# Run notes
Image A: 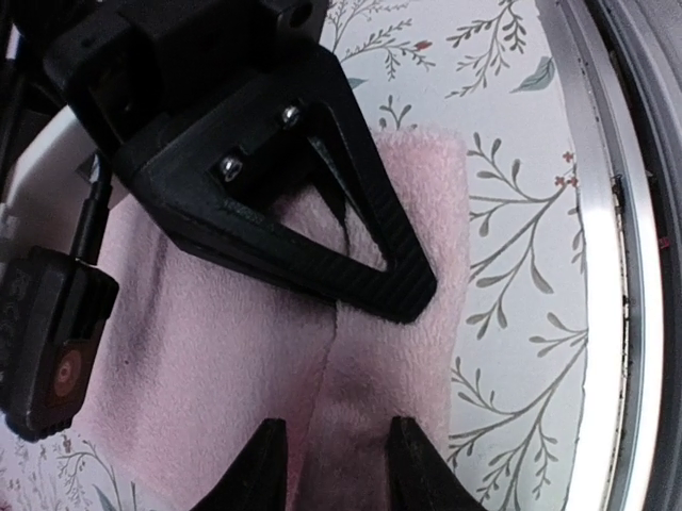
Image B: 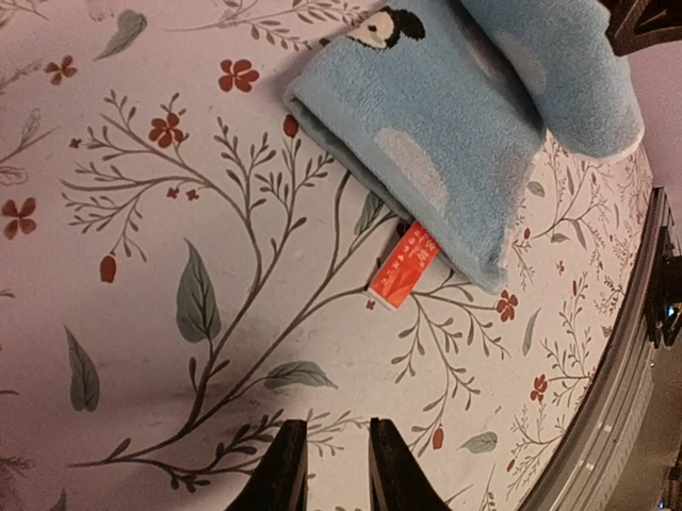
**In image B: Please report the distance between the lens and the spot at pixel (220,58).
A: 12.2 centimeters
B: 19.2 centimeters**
A: 12.2 centimeters

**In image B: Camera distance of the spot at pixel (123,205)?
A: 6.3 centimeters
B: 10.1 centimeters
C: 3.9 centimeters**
B: 10.1 centimeters

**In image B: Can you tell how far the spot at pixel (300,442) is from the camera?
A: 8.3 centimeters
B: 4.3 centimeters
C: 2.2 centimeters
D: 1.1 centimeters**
A: 8.3 centimeters

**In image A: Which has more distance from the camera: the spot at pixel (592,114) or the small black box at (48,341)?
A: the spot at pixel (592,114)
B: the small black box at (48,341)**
A: the spot at pixel (592,114)

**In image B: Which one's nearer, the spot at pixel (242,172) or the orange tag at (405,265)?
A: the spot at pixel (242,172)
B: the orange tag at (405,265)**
A: the spot at pixel (242,172)

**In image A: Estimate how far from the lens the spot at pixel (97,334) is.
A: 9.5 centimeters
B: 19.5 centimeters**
A: 9.5 centimeters

